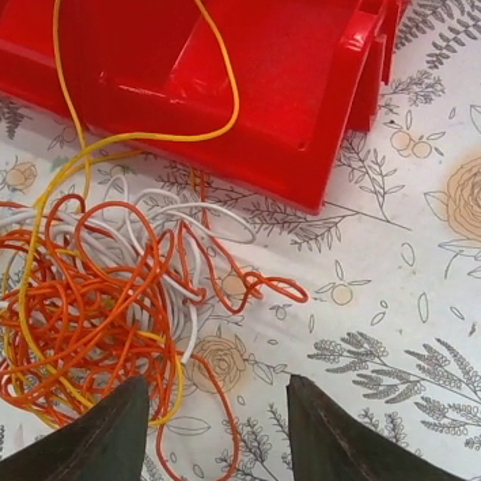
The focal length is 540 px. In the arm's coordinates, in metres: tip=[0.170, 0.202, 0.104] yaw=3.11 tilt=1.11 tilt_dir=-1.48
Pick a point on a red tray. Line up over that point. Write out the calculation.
Red tray: at (310, 49)
Spot straight below the gripper: (272, 408)
Offset right in the picture ≈ 0.024 m
Offset up in the picture ≈ 0.174 m
Picture right, in the arm's axes = (cos(yaw), sin(yaw)) = (cos(3.11), sin(3.11)) = (-1.000, 0.032)
Picture up, in the arm's axes = (-sin(yaw), cos(yaw)) = (-0.032, -1.000)
Move = offset right * picture right + offset up * picture up = 0.024 * (-1.000, 0.032) + 0.174 * (-0.032, -1.000) = (-0.030, -0.173) m
Goal = tip + move = (0.170, 0.202) + (-0.030, -0.173) = (0.140, 0.029) m
Length of the move = sqrt((-0.030)^2 + (-0.173)^2) = 0.176 m
Lined up before the move (within 0.02 m)? 0.176 >= 0.02, so no
